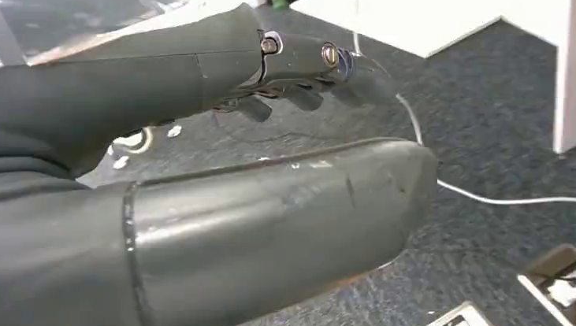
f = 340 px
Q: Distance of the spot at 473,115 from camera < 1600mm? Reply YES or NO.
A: YES
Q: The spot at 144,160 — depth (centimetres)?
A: 107.1cm
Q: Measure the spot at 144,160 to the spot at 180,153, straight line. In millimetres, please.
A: 118mm
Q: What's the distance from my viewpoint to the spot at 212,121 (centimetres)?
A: 109.5cm
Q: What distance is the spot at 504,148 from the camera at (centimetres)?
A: 74.2cm
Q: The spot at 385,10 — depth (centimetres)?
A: 120.0cm
